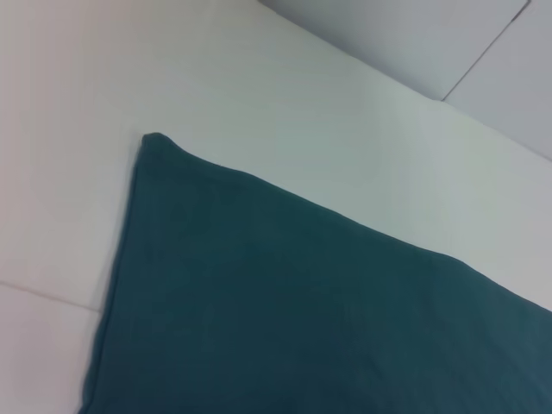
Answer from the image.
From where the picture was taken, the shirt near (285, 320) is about 35 cm away.
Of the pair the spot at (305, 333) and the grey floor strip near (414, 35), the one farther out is the grey floor strip near (414, 35).
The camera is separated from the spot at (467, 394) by 40 cm.
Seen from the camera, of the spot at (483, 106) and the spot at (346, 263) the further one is the spot at (483, 106).
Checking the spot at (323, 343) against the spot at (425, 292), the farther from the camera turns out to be the spot at (425, 292).
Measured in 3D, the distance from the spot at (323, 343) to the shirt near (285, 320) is 3 cm.
